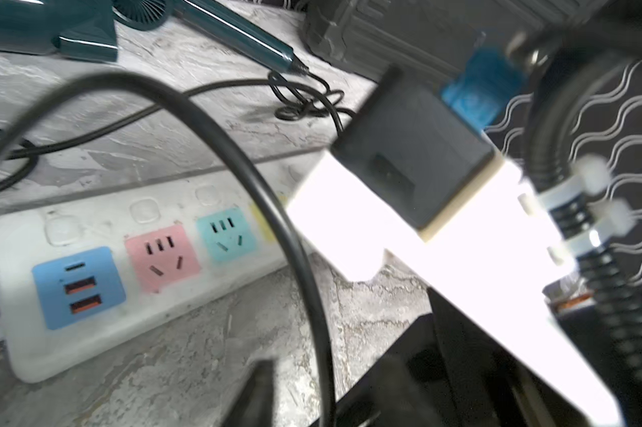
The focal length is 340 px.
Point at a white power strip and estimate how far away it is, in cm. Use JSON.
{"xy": [24, 342], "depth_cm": 15.3}
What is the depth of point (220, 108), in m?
0.337
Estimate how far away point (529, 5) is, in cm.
45.7
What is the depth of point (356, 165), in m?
0.069
